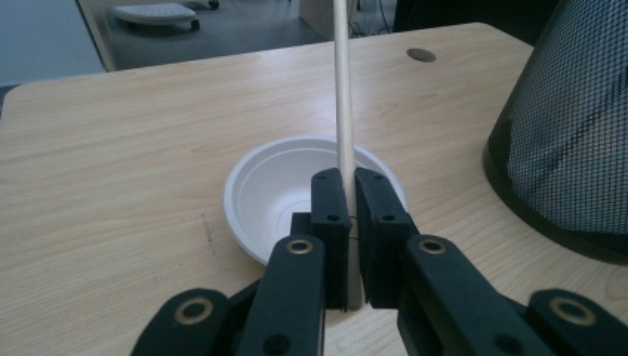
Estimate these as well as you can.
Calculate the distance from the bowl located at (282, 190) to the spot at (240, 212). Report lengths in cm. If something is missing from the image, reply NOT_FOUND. ~5.9 cm
